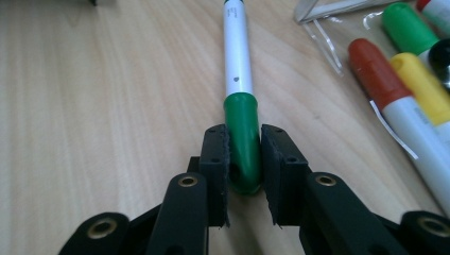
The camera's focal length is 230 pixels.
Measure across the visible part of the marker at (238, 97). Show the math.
Physical size ≈ 1.1 cm
Edge pixels: (226, 98), (253, 96)
Apparent size = √((253 - 226)² + (98 - 96)²) = 27 px
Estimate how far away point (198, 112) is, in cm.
12.7
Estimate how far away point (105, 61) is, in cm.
14.5
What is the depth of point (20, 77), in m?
0.138
